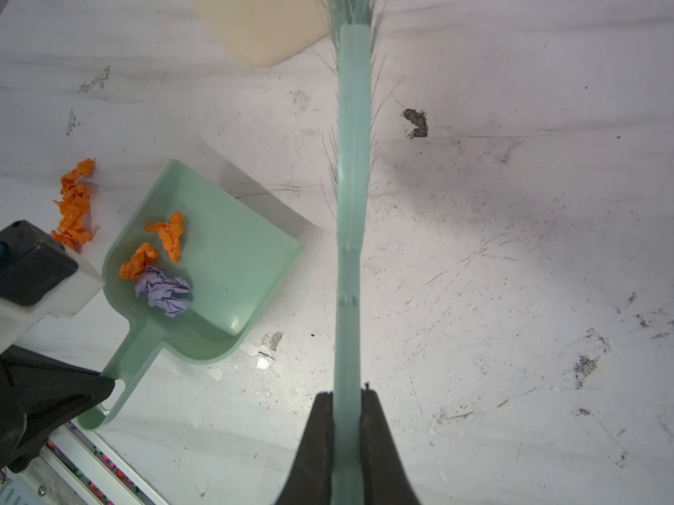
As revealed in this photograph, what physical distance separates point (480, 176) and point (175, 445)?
39.1cm

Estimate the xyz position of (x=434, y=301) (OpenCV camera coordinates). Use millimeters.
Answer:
(91, 42, 265)

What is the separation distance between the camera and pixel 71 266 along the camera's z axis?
168 mm

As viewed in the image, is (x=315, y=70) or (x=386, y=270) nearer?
(x=386, y=270)

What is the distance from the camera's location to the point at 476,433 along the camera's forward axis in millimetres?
254

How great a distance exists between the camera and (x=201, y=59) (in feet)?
1.030

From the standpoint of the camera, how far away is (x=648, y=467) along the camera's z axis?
23.3 cm

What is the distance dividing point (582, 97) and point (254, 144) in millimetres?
318

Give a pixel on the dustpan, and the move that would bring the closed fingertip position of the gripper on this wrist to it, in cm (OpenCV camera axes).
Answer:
(228, 262), offset (-10.2, -3.9, 17.1)

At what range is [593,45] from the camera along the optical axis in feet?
0.829

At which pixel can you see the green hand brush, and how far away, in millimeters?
(353, 175), 87 millimeters

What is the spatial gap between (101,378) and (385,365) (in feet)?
0.770

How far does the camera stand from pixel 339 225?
9.6 cm

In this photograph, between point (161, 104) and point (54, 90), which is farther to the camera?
point (54, 90)

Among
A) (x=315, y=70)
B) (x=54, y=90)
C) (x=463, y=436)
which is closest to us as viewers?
(x=463, y=436)

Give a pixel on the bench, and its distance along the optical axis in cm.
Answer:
(512, 262), 25.6 cm

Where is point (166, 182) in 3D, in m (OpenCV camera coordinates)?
(-0.156, -0.060, 0.262)

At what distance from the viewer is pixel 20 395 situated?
17.4 cm

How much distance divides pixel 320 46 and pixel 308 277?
0.226 meters

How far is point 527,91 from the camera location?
260mm
